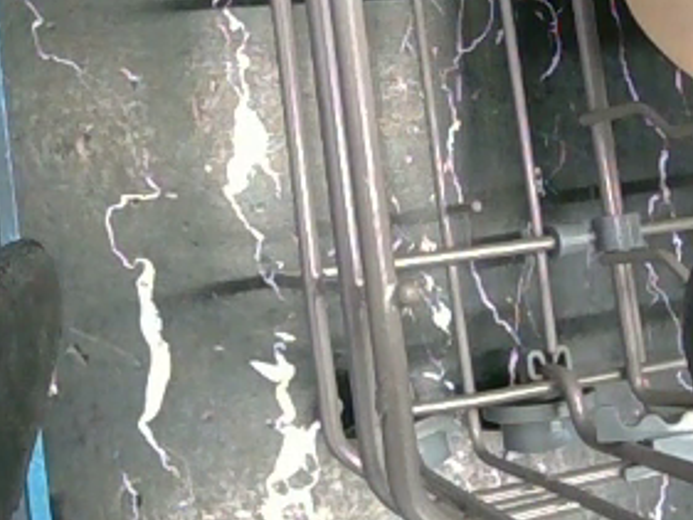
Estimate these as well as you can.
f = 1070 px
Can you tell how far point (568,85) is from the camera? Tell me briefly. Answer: From the viewpoint of this photo, point (568,85) is 36 cm away.
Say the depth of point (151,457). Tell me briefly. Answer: Relative to the camera, point (151,457) sits at a depth of 33 cm.
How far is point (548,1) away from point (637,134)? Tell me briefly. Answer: The actual distance between point (548,1) and point (637,134) is close to 6 cm.
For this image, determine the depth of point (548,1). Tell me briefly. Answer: Along the camera's viewing axis, point (548,1) is 36 cm out.
